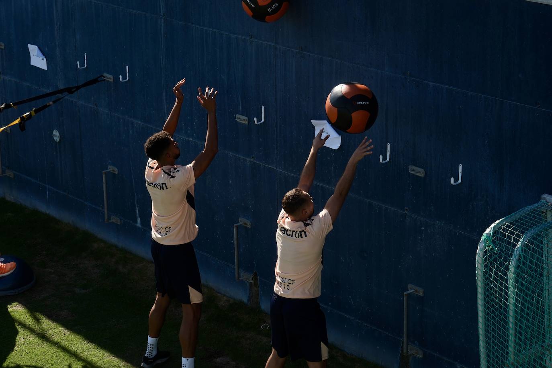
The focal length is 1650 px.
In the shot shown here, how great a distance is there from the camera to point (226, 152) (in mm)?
17437

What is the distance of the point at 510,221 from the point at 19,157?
485 inches

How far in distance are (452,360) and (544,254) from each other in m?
2.84

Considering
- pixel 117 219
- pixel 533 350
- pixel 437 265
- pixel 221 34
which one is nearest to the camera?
pixel 533 350

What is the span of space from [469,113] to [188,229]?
326 cm

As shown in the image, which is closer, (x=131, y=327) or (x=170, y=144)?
(x=170, y=144)

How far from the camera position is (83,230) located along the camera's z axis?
2184 cm

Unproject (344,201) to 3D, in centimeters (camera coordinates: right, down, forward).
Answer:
(57, 15, 1389)

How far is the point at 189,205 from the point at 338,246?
1.64 m

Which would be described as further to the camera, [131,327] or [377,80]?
[131,327]

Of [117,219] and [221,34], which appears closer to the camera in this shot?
[221,34]

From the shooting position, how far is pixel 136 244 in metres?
20.3

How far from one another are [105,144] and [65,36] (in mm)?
1437

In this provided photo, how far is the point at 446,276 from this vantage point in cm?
1408

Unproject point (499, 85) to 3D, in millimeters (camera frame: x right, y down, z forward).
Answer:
(1683, -740, 12453)

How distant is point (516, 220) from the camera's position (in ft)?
41.3

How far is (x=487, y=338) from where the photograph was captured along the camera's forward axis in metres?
12.9

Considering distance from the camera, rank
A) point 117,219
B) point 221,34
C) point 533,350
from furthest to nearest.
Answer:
1. point 117,219
2. point 221,34
3. point 533,350

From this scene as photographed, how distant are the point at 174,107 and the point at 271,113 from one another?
1.05 meters

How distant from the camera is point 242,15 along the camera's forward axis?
1622 centimetres

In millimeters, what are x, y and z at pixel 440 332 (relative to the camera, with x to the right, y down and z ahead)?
(1437, 1300, 14484)

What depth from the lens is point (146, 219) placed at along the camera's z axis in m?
19.7

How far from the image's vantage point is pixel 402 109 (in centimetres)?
1391
